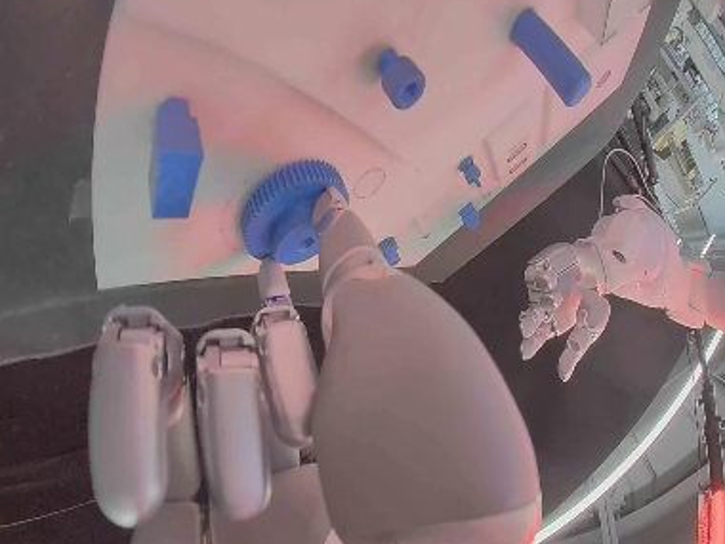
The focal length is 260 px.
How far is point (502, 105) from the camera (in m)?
0.141
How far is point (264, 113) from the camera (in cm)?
8.3
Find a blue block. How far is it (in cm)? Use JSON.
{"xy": [176, 155], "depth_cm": 5.3}
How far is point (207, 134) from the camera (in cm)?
7.7
